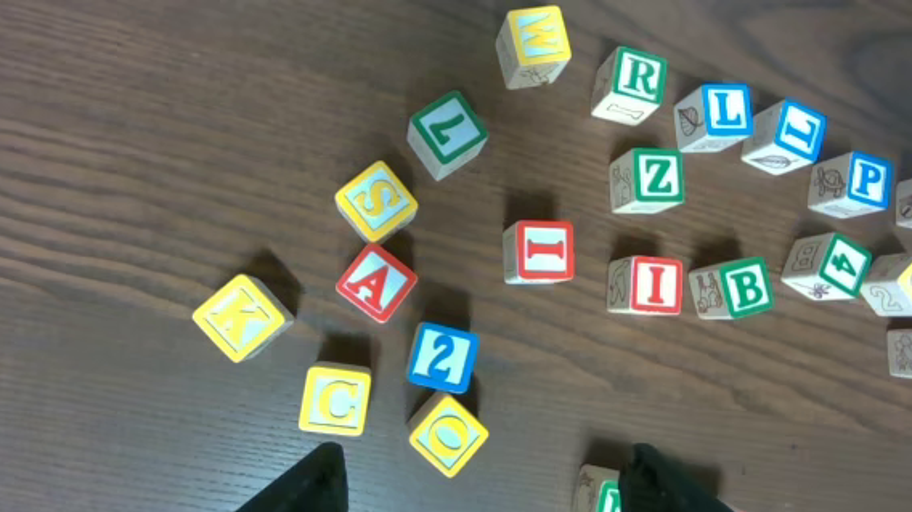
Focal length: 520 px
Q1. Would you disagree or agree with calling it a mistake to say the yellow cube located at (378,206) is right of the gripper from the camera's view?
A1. agree

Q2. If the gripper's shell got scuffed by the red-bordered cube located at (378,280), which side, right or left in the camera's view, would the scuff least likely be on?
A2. right

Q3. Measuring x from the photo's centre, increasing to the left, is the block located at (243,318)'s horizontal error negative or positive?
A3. positive

